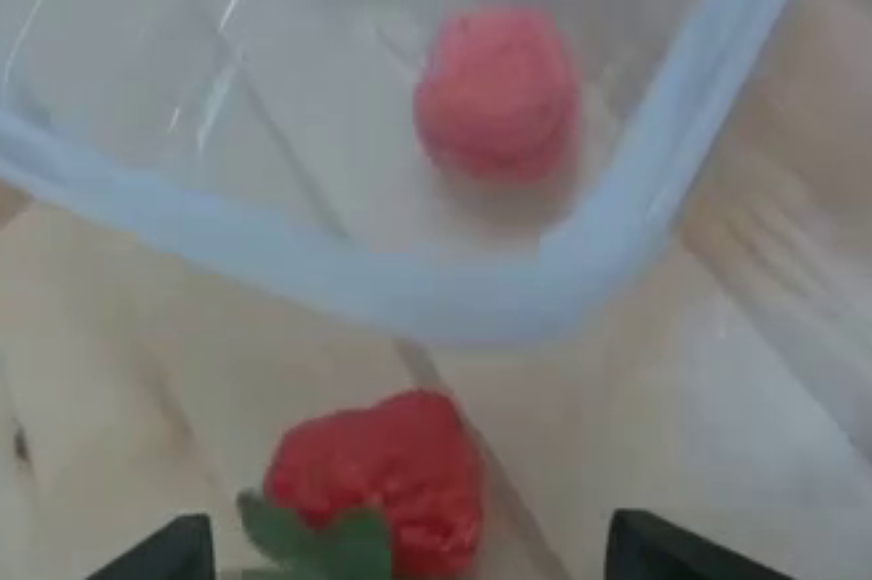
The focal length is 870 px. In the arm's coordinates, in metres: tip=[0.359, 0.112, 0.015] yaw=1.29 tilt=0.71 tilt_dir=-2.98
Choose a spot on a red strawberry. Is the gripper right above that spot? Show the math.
Red strawberry: pixel (381, 477)
Going straight down, the gripper lands at: (433, 550)
Offset right in the image ≈ -0.006 m
Offset up in the image ≈ 0.010 m
Image right, in the arm's axes = (cos(yaw), sin(yaw)) = (cos(1.29), sin(1.29)) = (0.277, 0.961)
Image up, in the arm's axes = (-sin(yaw), cos(yaw)) = (-0.961, 0.277)
Move = offset right × image right + offset up × image up = -0.006 × (0.277, 0.961) + 0.010 × (-0.961, 0.277) = (-0.011, -0.003) m
Goal = tip + move = (0.359, 0.112) + (-0.011, -0.003) = (0.348, 0.109) m
Distance to move = √((-0.011)² + (-0.003)²) = 0.011 m
Lined up (within 0.02 m)? 0.011 < 0.02, so yes
